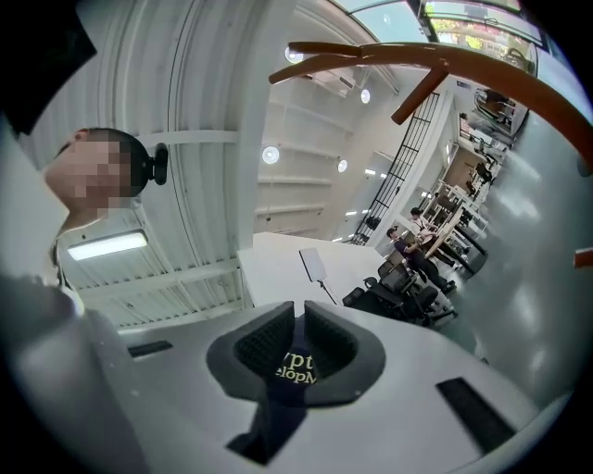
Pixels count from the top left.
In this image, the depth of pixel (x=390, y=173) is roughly 5291 millimetres.
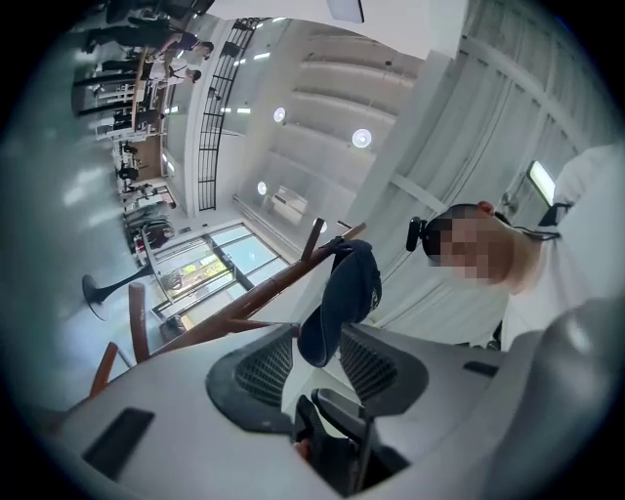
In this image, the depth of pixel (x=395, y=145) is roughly 1116 millimetres.
